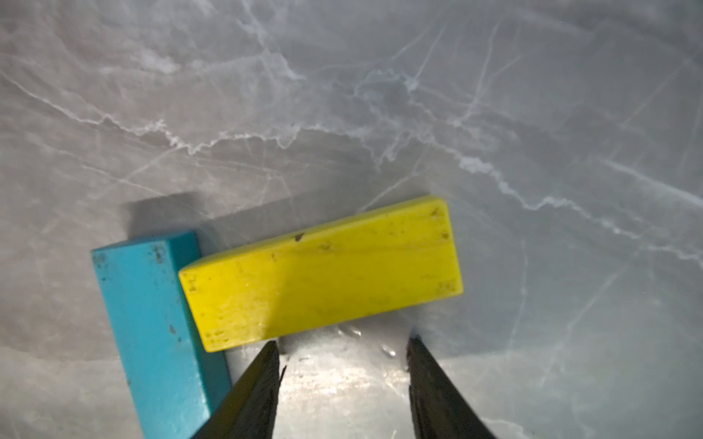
Using depth, how far is the spot at pixel <108, 32> from the yellow flat wooden block at <319, 273>? Answer in meters. Roughly is fine.

0.11 m

Say the depth of the yellow flat wooden block at <319, 273>. Answer in meters. Roughly is fine.

0.08 m

Range to the spot at pixel <108, 32>? Answer in meters. Roughly is fine.

0.09 m

Can you tell how far the spot at pixel <577, 73> is from the camera? Answer in meters. Roughly is fine.

0.08 m

How far back from the lens is the spot at pixel <389, 284>? Answer in meters. Roughly is fine.

0.08 m

